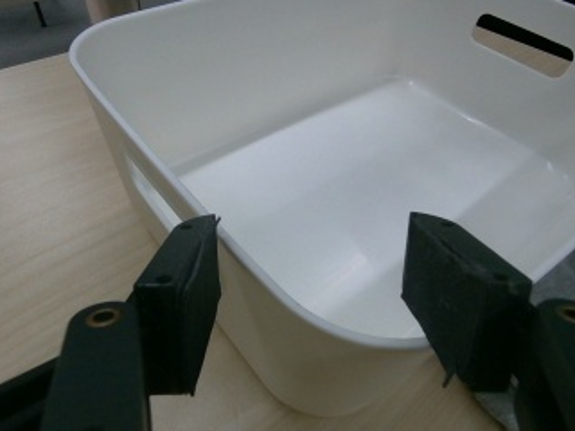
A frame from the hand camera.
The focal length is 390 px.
For this image, is the camera closer to pixel column 486, row 255 or not, when compared with pixel column 446, row 83?
Answer: yes
Kindly provide the distance between pixel column 460, row 20 and pixel column 446, row 83. Roughly is fine.
Answer: 5 cm
How far apart, point to point, are pixel column 53, row 65 and pixel column 401, row 47? Roughly is fine.
Answer: 31 cm
